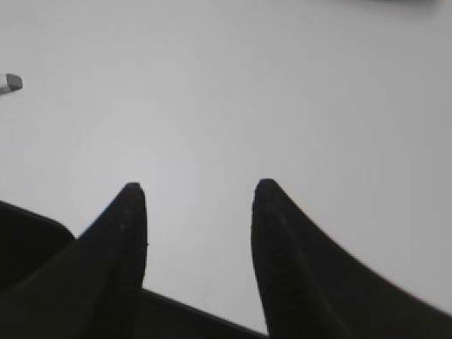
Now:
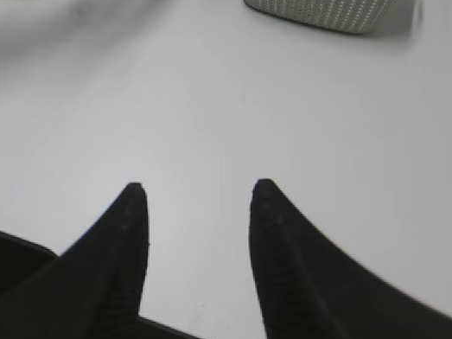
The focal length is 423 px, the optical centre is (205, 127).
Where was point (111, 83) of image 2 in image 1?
[118, 48]
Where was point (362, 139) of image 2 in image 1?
[381, 109]
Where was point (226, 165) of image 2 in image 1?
[238, 136]
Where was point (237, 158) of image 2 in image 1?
[249, 129]
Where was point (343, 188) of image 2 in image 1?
[359, 160]
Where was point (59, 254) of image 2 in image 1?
[68, 225]
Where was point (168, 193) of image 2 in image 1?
[178, 164]
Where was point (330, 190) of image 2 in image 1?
[346, 163]
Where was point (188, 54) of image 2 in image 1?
[199, 17]
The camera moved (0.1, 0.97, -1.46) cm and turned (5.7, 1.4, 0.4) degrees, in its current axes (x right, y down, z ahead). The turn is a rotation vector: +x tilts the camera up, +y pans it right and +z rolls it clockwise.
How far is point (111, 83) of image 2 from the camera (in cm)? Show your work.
Same point in image 1: (118, 48)
Lens distortion: small
With the camera's turn undone = (118, 48) rotated by (-5.7, -1.4, -0.4) degrees = (108, 91)
Parallax in y = 91 - 83 = 8 px, too small to triangulate
Depth by eye ≈ 44.3 cm
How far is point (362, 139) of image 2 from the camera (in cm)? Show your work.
Same point in image 1: (381, 109)
Lens distortion: small
With the camera's turn undone = (381, 109) rotated by (-5.7, -1.4, -0.4) degrees = (369, 150)
Parallax in y = 150 - 139 = 11 px
Pixels from centre = 150 - 127 = 23 px
Depth = (focal length × move down - pixels from centre × move ahead) / parallax = (423 × 0.97 - 23 × (-1.46)) / 11 = (410.31 - (-33.58)) / 11 = 443.89 / 11 = 40.4 cm
